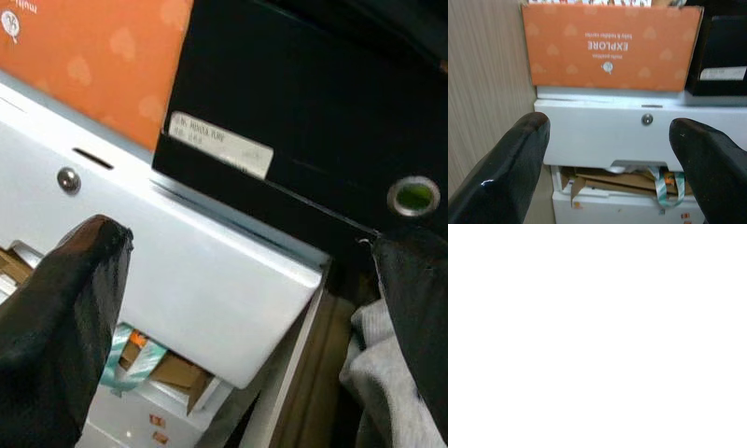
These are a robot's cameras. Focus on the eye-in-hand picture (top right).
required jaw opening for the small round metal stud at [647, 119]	2.2 centimetres
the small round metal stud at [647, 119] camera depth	35.4 centimetres
